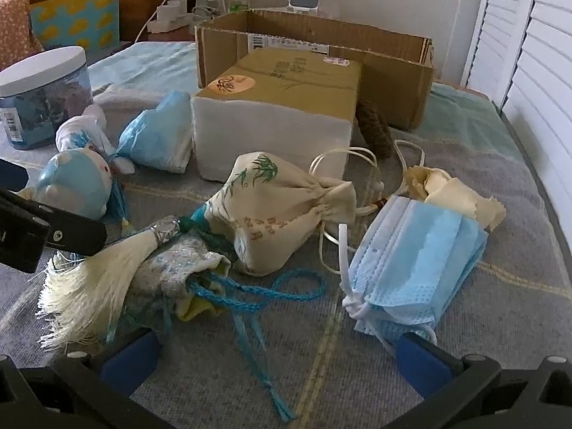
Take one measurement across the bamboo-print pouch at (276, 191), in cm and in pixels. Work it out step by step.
True size ≈ 5.2 cm
Opposite edges: (252, 152), (307, 240)
Size in the image = sqrt((307 - 252)^2 + (240 - 152)^2) = 104 px
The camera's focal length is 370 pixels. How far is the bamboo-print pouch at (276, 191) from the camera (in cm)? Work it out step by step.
Depth = focal length * true size / size in the image = 370 * 5.2 / 104 = 18.5 cm
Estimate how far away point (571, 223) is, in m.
0.23
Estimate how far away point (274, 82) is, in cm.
21.6
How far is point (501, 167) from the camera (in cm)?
26.9
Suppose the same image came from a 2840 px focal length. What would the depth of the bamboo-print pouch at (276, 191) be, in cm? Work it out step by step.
Depth = focal length * true size / size in the image = 2840 * 5.2 / 104 = 142.0 cm
